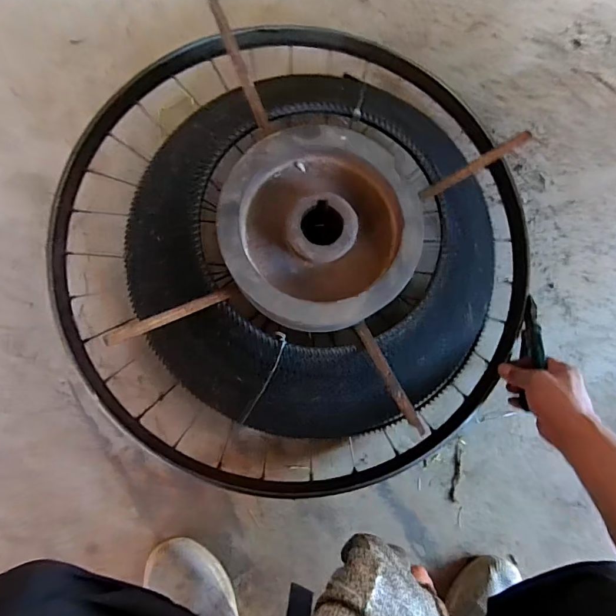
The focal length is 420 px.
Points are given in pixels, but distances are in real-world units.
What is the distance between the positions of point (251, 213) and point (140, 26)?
0.462 metres

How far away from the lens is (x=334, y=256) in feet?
1.343

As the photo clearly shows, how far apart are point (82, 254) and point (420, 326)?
1.547 ft

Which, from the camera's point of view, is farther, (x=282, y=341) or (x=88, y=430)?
(x=88, y=430)

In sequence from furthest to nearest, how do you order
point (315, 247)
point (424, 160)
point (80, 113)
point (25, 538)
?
1. point (80, 113)
2. point (25, 538)
3. point (424, 160)
4. point (315, 247)

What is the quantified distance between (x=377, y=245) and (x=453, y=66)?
460 mm

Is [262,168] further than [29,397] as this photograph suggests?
No

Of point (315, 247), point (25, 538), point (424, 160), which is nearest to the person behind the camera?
point (315, 247)

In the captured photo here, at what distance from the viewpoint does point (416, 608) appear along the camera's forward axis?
24.7 centimetres

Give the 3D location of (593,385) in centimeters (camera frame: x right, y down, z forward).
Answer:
(44.3, 12.0, 62.5)

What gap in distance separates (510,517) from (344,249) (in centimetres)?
48.4

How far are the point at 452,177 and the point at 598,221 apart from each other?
365 millimetres

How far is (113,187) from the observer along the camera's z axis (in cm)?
66.9

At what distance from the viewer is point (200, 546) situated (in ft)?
1.879

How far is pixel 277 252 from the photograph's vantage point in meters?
0.424

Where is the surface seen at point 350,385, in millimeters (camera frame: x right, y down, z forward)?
(50, 88, 474)

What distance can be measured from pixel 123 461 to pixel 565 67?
3.045 feet

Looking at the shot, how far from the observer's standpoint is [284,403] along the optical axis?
1.602ft

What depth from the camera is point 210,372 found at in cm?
51.1

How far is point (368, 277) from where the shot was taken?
434 mm

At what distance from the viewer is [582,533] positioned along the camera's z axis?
23.22 inches

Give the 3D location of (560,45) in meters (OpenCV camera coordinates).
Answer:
(0.426, -0.443, 0.689)

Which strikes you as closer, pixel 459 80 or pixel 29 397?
pixel 29 397
